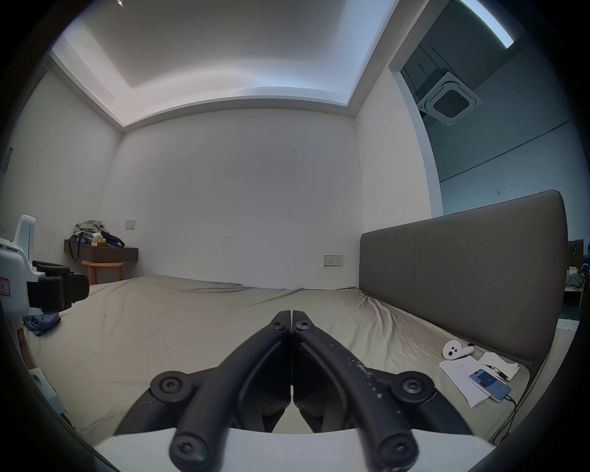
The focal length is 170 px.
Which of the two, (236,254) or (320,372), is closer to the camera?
(320,372)

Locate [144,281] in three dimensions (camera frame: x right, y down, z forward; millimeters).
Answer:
(-1253, 370, 1068)

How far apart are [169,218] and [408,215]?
6.597ft

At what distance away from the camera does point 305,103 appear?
1513mm

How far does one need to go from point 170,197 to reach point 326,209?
155.6cm

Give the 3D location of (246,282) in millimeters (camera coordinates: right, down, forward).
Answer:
(-428, 399, 1453)

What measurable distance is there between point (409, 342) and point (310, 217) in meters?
1.229

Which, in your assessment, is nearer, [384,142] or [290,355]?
[290,355]

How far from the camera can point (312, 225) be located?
153.0 centimetres

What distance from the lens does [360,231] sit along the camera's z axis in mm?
1557

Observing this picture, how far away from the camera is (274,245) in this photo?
1494 mm

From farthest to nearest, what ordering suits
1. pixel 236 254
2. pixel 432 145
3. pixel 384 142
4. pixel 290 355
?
pixel 432 145 → pixel 236 254 → pixel 384 142 → pixel 290 355

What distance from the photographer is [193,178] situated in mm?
1478

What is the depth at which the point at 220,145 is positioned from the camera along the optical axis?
4.991 feet

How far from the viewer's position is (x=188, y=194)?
57.63 inches

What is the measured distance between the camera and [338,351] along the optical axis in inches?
2.51

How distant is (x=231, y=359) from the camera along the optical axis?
0.057 metres

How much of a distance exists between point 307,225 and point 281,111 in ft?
4.292

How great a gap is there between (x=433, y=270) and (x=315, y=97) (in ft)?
6.434

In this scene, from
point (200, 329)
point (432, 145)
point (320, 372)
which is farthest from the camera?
point (432, 145)

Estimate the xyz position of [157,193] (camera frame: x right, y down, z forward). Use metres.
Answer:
(-1.463, -0.454, 1.436)

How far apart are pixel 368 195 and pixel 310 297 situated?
3.319 feet

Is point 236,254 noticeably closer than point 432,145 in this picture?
Yes
